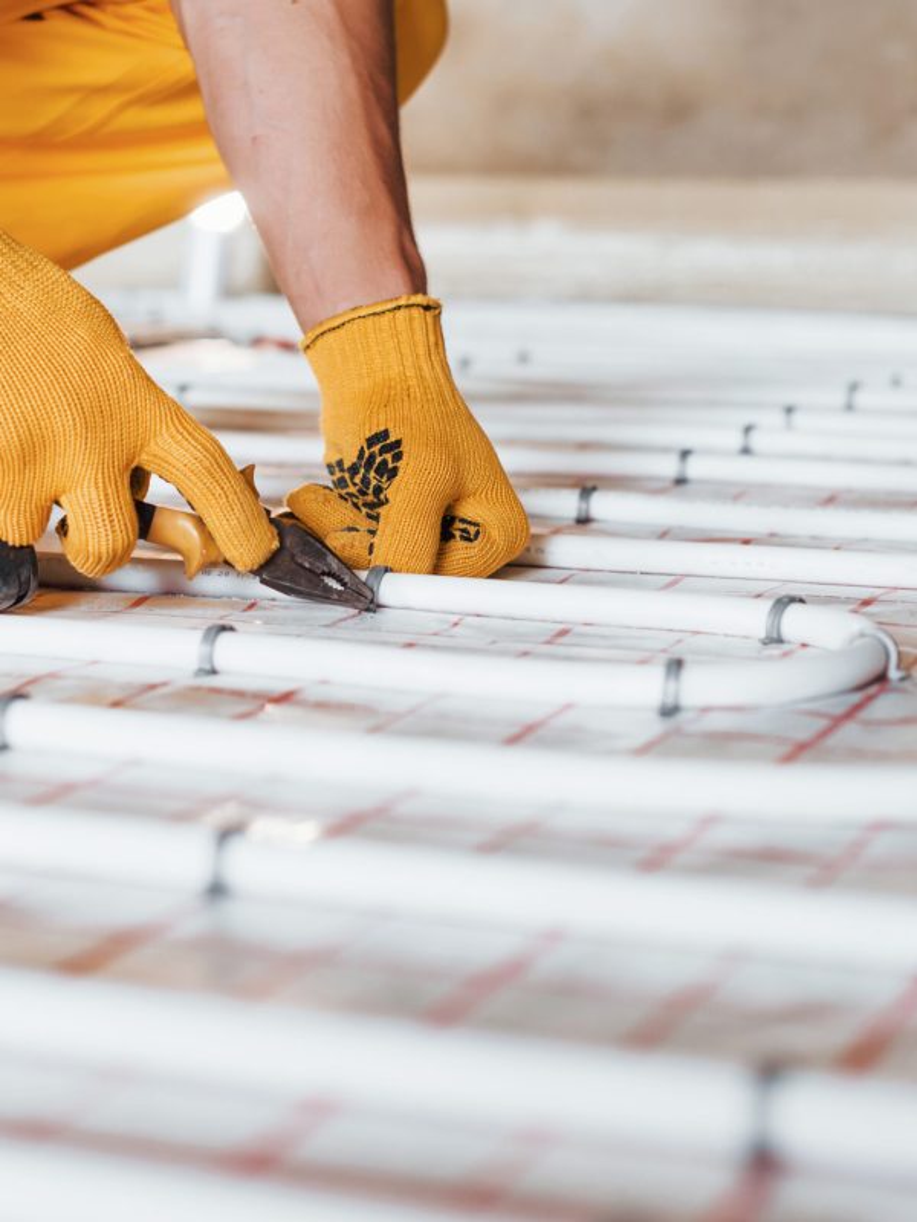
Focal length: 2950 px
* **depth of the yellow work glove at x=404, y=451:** 1.50 m
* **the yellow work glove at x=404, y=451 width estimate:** 0.11 m
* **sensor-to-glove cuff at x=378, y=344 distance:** 1.54 m
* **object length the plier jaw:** 0.07 m
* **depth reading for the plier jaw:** 1.47 m
